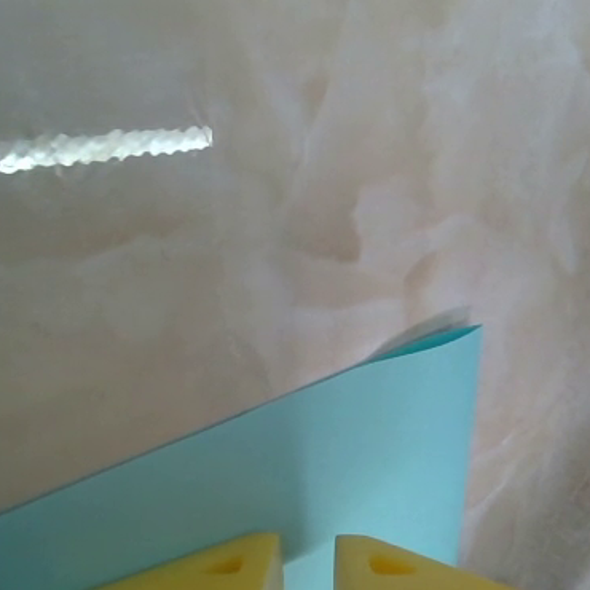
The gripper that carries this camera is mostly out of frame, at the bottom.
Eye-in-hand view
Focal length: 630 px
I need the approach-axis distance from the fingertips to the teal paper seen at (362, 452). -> Something like 0.5 inches.
